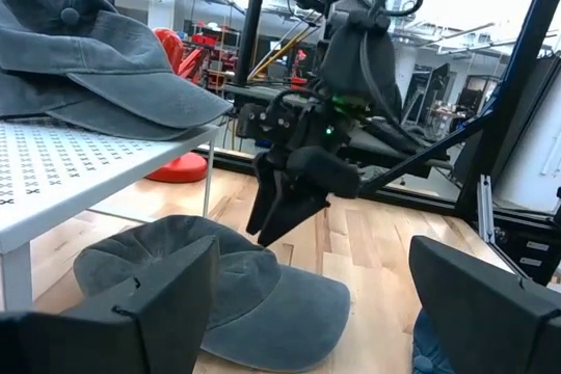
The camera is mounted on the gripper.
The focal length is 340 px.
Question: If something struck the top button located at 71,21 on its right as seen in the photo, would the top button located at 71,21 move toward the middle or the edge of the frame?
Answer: the edge

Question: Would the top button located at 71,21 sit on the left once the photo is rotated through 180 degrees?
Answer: no

